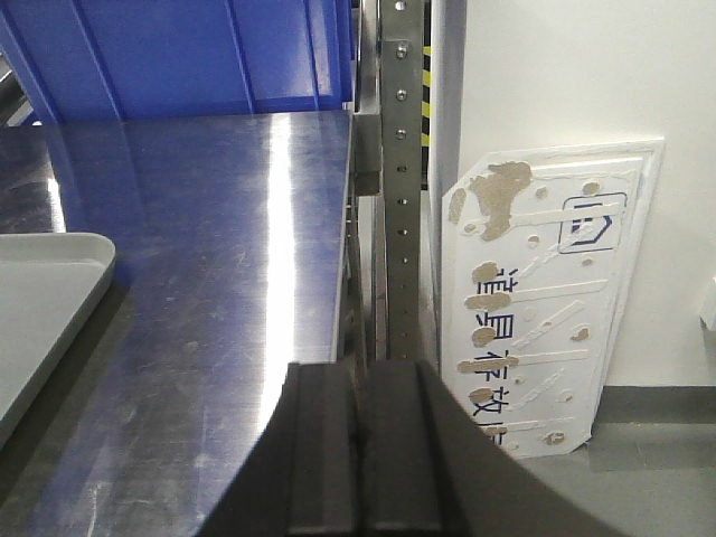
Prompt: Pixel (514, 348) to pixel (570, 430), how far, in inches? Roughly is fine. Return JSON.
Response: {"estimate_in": 10}

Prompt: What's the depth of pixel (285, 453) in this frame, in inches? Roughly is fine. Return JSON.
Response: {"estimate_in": 3}

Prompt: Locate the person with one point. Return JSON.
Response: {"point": null}

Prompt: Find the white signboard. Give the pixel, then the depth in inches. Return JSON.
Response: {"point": [543, 303], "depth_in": 36}

